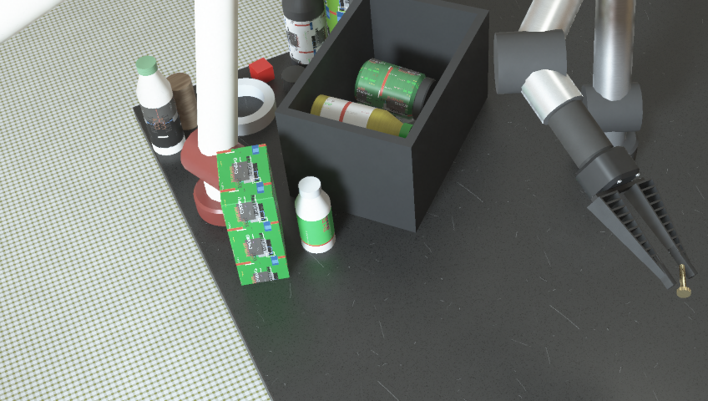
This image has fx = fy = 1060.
- Euclidean the box at (252, 214)–the cube at (261, 70) (metres): 0.4
- Euclidean the bottle at (314, 216)–the bolt at (683, 289) (metres): 0.5
- Euclidean the surface at (154, 2)–the surface at (175, 126) (metres): 1.5
